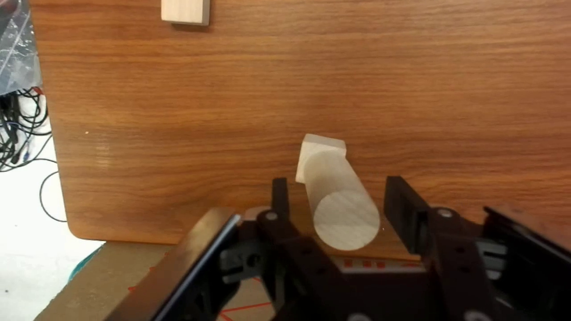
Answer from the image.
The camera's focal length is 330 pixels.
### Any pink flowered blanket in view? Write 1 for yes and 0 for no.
0

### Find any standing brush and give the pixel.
Not in frame.

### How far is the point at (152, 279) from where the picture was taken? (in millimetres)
90

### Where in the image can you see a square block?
(322, 143)

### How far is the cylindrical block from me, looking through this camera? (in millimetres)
148

